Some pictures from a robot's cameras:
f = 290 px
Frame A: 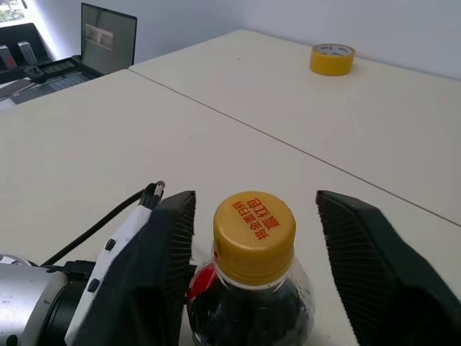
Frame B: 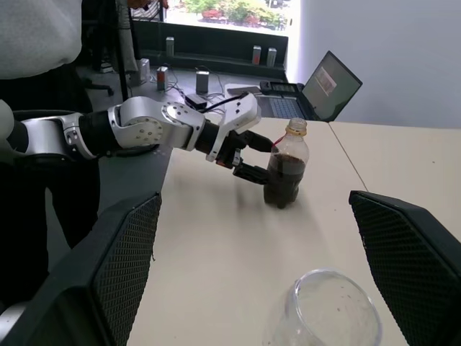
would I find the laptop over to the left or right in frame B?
right
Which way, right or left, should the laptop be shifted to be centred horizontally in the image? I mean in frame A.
right
